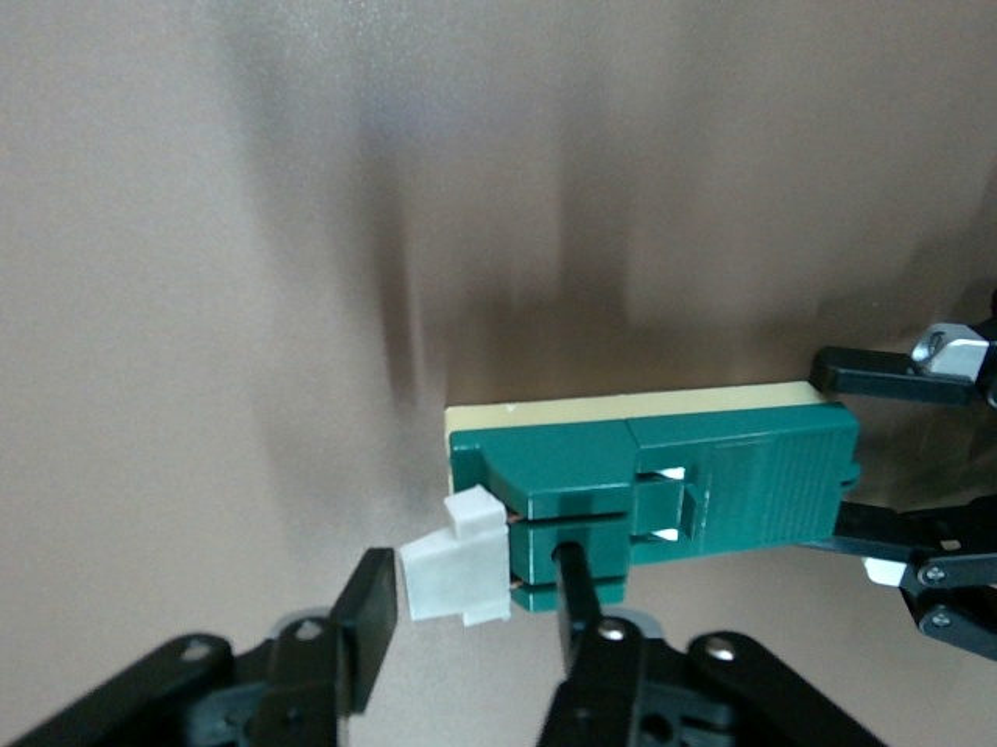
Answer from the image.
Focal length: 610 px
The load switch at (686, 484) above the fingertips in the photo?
Yes
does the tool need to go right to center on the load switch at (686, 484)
Yes
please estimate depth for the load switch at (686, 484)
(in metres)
0.168
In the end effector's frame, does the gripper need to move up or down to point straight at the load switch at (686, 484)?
up
